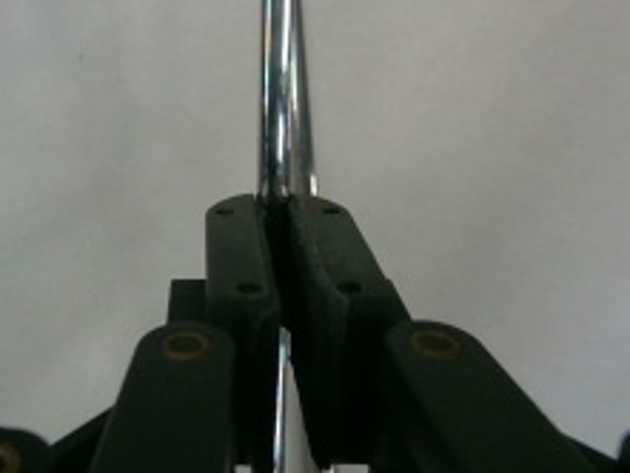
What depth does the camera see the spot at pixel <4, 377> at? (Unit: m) roughly 0.134m
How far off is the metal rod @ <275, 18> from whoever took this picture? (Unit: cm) roughly 14.5cm
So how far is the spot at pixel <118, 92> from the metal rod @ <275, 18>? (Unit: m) roughly 0.041m
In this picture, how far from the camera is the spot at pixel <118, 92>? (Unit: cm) roughly 14.0cm
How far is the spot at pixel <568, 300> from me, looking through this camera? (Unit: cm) roughly 16.5cm
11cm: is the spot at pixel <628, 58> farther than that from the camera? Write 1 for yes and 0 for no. 1
